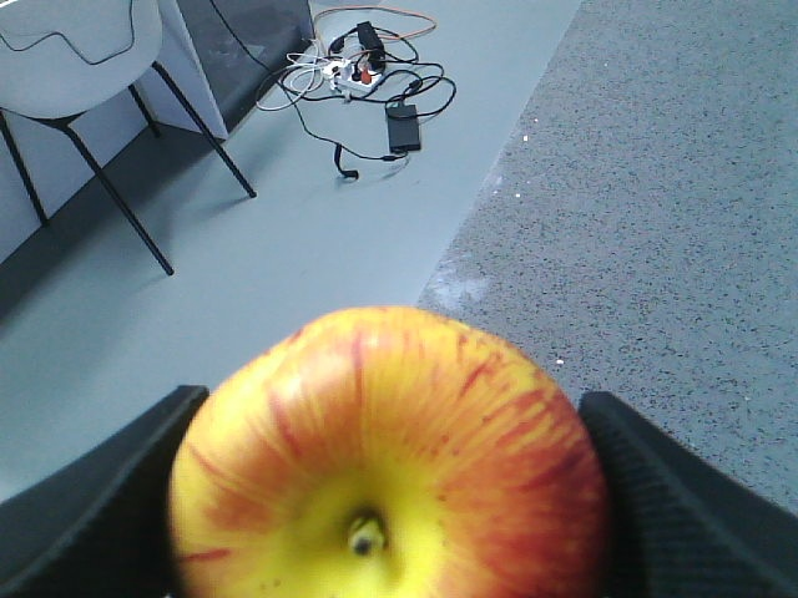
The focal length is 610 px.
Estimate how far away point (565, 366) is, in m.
0.488
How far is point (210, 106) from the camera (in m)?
2.000
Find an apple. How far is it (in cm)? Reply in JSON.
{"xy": [392, 455], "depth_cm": 9.0}
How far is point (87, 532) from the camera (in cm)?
7.4
